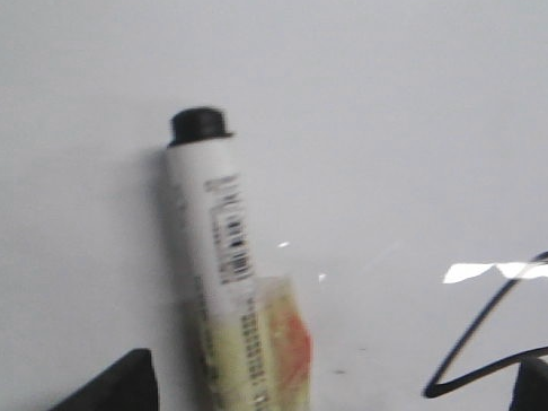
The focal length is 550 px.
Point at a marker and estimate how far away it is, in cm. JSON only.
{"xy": [241, 365], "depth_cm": 13.8}
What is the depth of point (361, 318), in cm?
17.2
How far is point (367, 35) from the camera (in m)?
0.160
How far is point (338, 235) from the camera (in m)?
0.166
